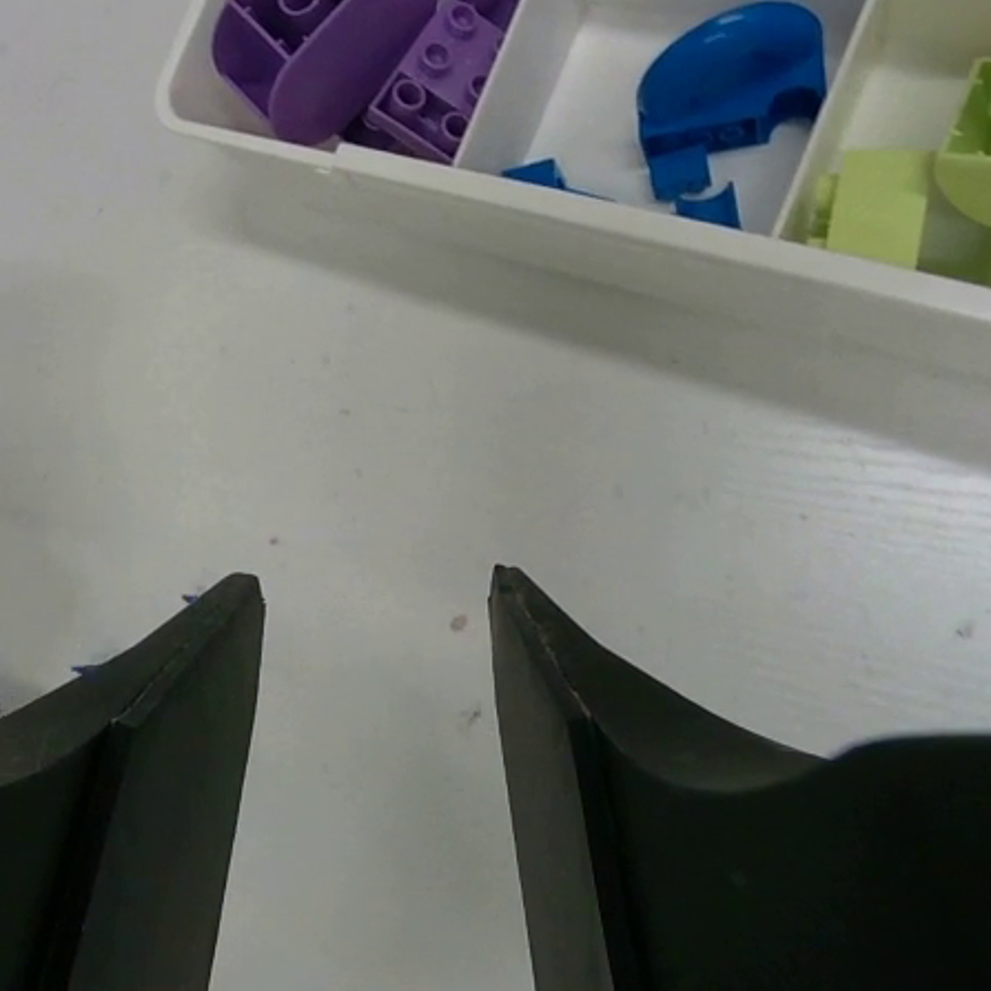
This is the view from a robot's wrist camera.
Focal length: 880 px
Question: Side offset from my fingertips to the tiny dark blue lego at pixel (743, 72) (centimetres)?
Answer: 9.3 cm right or so.

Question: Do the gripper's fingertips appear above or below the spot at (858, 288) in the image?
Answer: The gripper's fingertips appear below the spot at (858, 288) in the image.

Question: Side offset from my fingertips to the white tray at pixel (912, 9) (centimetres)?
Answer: 13.2 cm right or so.

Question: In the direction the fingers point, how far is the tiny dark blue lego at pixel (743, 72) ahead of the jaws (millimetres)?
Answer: Roughly 143 mm.

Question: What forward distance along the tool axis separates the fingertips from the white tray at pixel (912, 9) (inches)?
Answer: About 5.7 in along the axis.

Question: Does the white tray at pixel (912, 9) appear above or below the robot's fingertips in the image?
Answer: The white tray at pixel (912, 9) appears above the robot's fingertips in the image.

